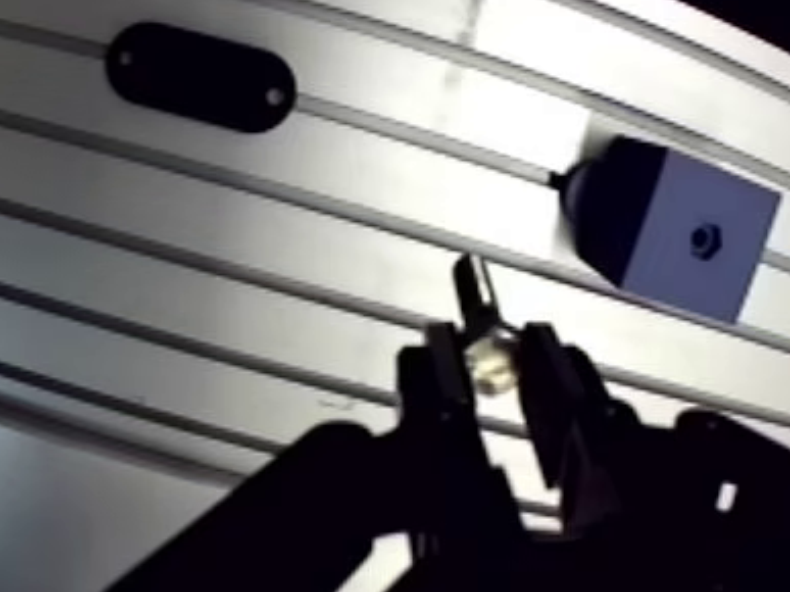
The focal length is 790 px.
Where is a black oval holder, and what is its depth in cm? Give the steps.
Location: (186, 74)
Edges: (189, 118), (210, 37)
Apparent size = sqrt((210 - 189)^2 + (118 - 37)^2) = 84 px
Real size: about 4.4 cm
Depth = focal length * real size / apparent size = 790 * 4.4 / 84 = 41.4 cm
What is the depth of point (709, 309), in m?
0.37
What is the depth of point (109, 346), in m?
0.44
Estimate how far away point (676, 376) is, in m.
0.46
